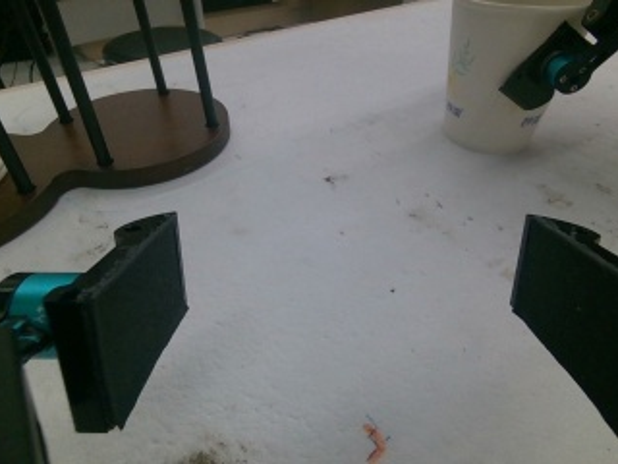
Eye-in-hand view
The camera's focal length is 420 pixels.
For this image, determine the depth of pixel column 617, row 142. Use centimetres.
26.3
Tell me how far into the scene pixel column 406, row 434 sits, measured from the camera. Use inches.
4.9
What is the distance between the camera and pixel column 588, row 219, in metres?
0.202
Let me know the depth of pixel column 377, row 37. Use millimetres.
431
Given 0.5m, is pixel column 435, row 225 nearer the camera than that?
yes
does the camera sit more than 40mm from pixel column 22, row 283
yes
